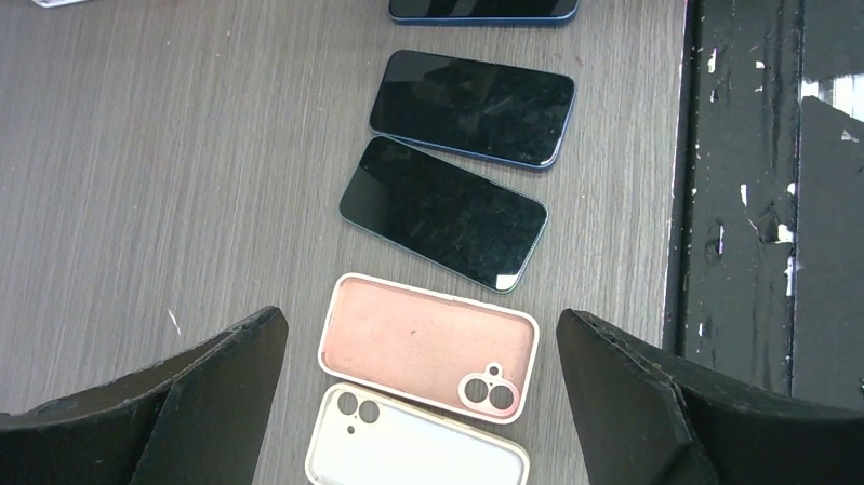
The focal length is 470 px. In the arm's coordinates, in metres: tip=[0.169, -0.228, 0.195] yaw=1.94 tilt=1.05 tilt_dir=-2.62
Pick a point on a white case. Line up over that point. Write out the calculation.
White case: at (417, 468)
Spot straight below the gripper: (498, 327)
Offset right in the image ≈ -0.058 m
Offset up in the image ≈ -0.097 m
Image right, in the arm's axes = (cos(yaw), sin(yaw)) = (cos(1.94), sin(1.94)) = (-0.361, 0.933)
Image up, in the arm's axes = (-sin(yaw), cos(yaw)) = (-0.933, -0.361)
Move = offset right × image right + offset up × image up = -0.058 × (-0.361, 0.933) + (-0.097) × (-0.933, -0.361) = (0.111, -0.019) m
New position = tip + move = (0.169, -0.228) + (0.111, -0.019) = (0.280, -0.247) m
Length of the move = √(0.111² + (-0.019)²) = 0.113 m
Lined up already (within 0.02 m)? 0.113 ≥ 0.02, so no
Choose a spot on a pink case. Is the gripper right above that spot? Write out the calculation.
Pink case: at (428, 346)
Spot straight below the gripper: (498, 327)
Offset right in the image ≈ -0.050 m
Offset up in the image ≈ -0.013 m
Image right, in the arm's axes = (cos(yaw), sin(yaw)) = (cos(1.94), sin(1.94)) = (-0.361, 0.933)
Image up, in the arm's axes = (-sin(yaw), cos(yaw)) = (-0.933, -0.361)
Move = offset right × image right + offset up × image up = -0.050 × (-0.361, 0.933) + (-0.013) × (-0.933, -0.361) = (0.030, -0.042) m
New position = tip + move = (0.169, -0.228) + (0.030, -0.042) = (0.199, -0.270) m
Length of the move = √(0.030² + (-0.042)²) = 0.052 m
Lined up (within 0.02 m)? 0.052 ≥ 0.02, so no
